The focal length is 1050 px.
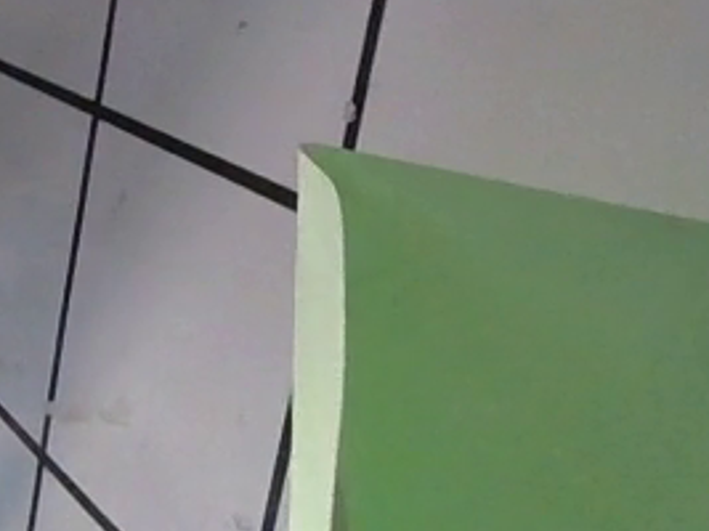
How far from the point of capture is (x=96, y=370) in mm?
274

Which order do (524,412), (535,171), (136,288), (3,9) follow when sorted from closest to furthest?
(524,412)
(535,171)
(136,288)
(3,9)

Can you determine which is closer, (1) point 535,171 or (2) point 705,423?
(2) point 705,423

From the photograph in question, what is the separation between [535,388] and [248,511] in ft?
0.37

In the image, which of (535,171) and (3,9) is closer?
(535,171)

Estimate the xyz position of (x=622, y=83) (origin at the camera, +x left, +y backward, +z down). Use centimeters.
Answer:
(-3.9, -15.5, -2.7)

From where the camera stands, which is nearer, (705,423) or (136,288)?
(705,423)

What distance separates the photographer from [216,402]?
23.3 cm

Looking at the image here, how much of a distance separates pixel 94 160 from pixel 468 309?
172mm

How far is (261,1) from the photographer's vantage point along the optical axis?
0.723 ft

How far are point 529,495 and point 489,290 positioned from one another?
2.6 centimetres

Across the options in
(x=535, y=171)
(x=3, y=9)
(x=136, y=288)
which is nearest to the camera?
(x=535, y=171)

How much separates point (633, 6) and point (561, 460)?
6.8 cm

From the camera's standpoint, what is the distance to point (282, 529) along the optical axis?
21.6cm

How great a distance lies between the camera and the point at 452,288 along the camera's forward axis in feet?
0.42

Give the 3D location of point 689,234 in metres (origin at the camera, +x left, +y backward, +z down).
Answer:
(-0.042, -0.132, -0.004)

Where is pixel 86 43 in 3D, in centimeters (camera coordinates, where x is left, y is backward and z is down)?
(7.2, -27.8, -6.0)

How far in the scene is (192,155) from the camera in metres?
0.24

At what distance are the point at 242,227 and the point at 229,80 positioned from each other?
3.2 centimetres

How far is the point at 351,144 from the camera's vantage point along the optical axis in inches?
7.84

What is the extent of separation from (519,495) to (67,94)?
7.85 inches

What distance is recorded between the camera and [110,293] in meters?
0.27

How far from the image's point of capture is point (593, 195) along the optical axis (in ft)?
0.52
